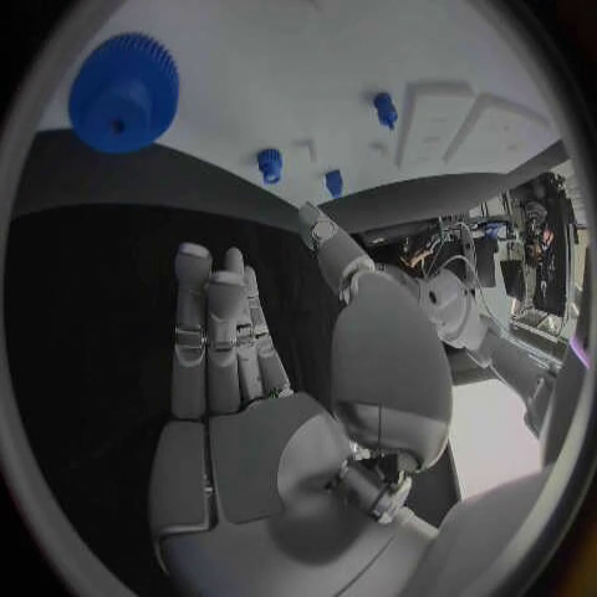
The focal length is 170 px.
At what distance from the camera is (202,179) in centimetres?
14.5

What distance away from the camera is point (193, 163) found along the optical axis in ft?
0.389

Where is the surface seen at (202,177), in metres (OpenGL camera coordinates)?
(-0.096, 0.100, -0.142)

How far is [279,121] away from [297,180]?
0.314 feet

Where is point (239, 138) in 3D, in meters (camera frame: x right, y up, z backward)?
(-0.042, 0.098, -0.102)

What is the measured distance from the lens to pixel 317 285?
1318mm

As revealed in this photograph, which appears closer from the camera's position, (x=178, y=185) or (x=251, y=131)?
(x=251, y=131)

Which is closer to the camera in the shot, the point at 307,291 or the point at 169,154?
the point at 169,154

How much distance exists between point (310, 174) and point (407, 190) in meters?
0.223

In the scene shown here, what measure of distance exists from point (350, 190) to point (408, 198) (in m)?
0.183

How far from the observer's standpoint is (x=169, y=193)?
14.2 centimetres

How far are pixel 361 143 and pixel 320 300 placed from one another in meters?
1.234

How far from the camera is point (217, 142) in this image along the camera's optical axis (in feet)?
0.321

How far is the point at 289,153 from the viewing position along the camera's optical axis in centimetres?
13.5

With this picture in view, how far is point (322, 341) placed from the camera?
4.420 ft

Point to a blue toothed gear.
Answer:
[123,93]

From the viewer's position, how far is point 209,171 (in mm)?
137

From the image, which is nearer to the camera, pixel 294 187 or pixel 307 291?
pixel 294 187
